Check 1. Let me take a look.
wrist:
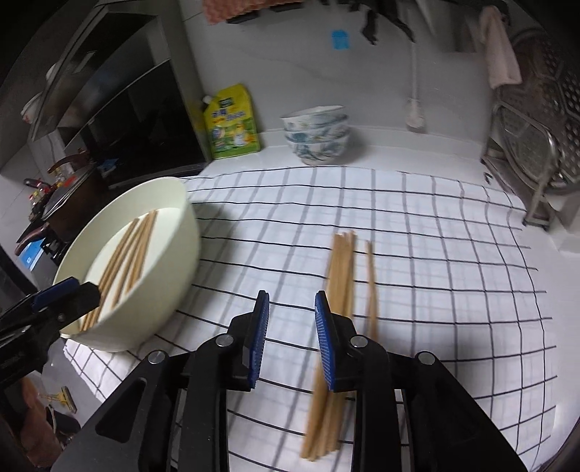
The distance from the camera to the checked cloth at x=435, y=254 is 22.3 cm.
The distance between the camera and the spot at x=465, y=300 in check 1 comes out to 17.7 cm.
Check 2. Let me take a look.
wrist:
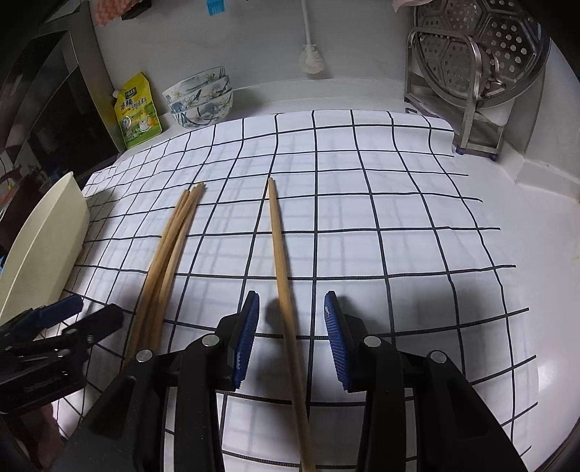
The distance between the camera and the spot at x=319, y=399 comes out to 9.8 cm.
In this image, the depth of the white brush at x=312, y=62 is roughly 30.2 cm.
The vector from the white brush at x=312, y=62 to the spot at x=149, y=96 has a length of 36.3 cm.
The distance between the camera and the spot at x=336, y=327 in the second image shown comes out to 8.9 cm.
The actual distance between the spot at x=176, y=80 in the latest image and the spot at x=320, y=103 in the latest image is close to 31.9 cm.
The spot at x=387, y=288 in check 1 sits 20.9 cm from the camera.
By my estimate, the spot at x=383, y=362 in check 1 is 6.3 cm from the camera.
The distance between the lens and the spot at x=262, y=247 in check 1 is 27.6 cm.
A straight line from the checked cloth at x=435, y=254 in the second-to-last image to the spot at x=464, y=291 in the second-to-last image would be 5.8 cm long.
